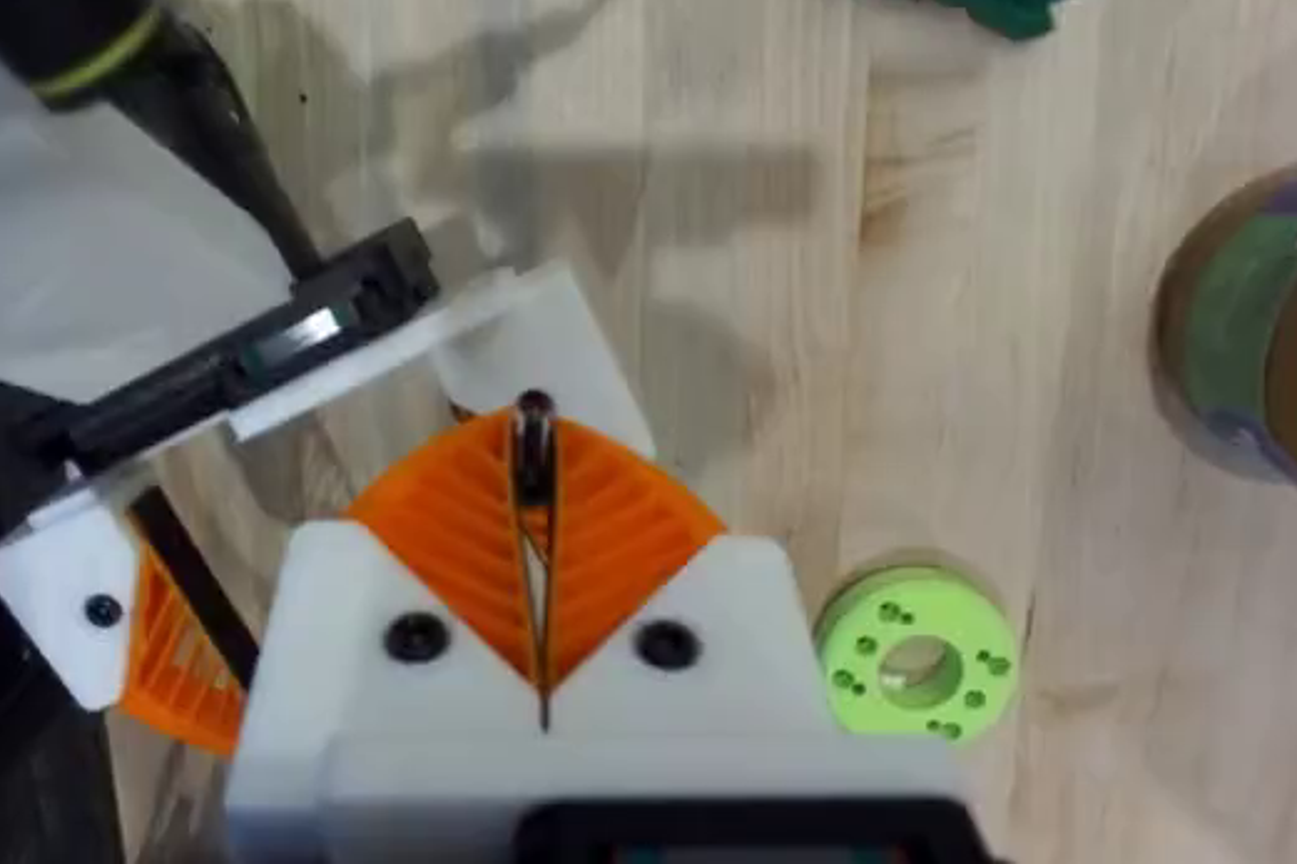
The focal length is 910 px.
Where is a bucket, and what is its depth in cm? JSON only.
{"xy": [1233, 317], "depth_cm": 33.9}
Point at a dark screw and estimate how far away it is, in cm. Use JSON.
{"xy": [529, 436], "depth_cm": 18.2}
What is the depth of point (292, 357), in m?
0.20
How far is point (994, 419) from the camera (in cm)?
40.5
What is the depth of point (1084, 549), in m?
0.42
